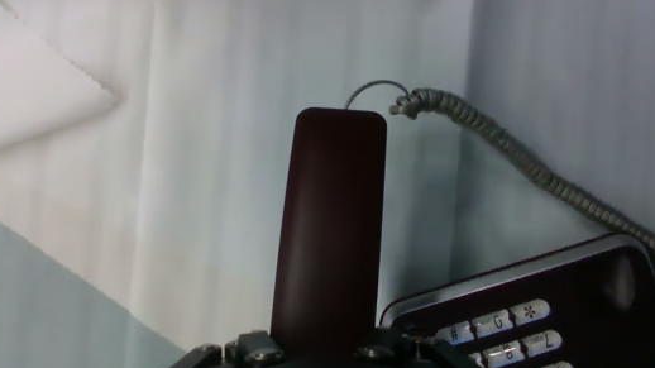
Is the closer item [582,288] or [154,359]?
[582,288]

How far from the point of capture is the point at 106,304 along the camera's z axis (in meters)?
0.374

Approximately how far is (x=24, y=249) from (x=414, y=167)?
26.0 cm

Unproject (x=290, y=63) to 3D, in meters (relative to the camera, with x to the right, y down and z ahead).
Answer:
(-0.025, -0.079, 0.376)

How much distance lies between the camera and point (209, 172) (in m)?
0.375

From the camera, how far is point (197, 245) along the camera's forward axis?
373 mm

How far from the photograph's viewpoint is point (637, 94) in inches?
14.44

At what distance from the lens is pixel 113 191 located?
376 millimetres

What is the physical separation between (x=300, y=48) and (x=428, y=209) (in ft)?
0.441

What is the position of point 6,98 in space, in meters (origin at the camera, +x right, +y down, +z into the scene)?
(-0.209, -0.056, 0.376)

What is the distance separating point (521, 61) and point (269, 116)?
0.168 meters

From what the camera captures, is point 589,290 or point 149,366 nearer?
point 589,290

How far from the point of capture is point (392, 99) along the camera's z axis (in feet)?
1.220

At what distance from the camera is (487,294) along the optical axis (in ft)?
1.103

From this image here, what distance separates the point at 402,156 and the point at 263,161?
0.091 meters

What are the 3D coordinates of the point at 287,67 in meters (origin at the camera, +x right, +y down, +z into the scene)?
(-0.026, -0.077, 0.376)

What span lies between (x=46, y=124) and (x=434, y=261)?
0.268 m

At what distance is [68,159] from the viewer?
378mm

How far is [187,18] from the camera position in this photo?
379 millimetres

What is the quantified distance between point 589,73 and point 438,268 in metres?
0.159

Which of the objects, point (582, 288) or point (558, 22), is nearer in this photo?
point (582, 288)
